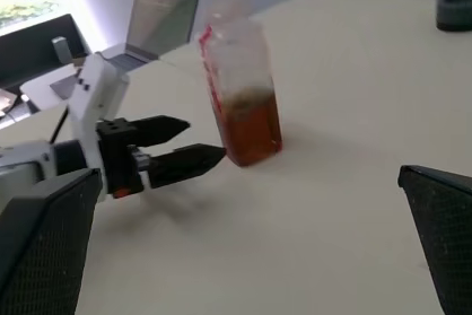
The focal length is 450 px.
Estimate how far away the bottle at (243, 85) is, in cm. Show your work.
Actual size ≈ 6.1 cm
Edges: (208, 93), (273, 80)
Size in pixels = √((273 - 208)² + (93 - 80)²) = 66 px
Distance = focal length · actual size / size in pixels = 450 · 6.1 / 66 = 41.6 cm
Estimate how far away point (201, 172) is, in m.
0.391
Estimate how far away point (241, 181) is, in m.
0.425
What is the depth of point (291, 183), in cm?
40.5
